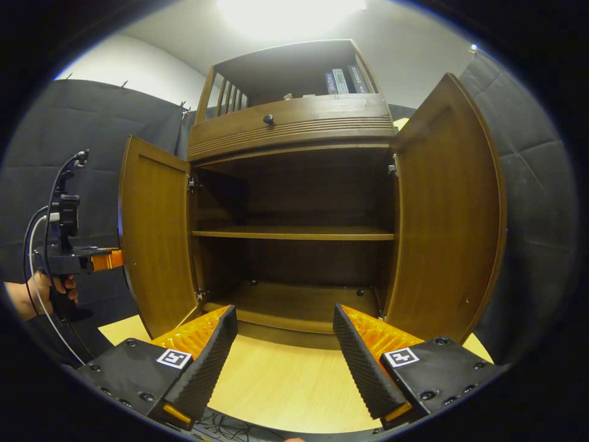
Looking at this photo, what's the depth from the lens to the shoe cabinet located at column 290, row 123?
Approx. 439 millimeters
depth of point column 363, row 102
Approx. 397 millimeters
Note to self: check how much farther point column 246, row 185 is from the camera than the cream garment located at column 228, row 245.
No cream garment in view
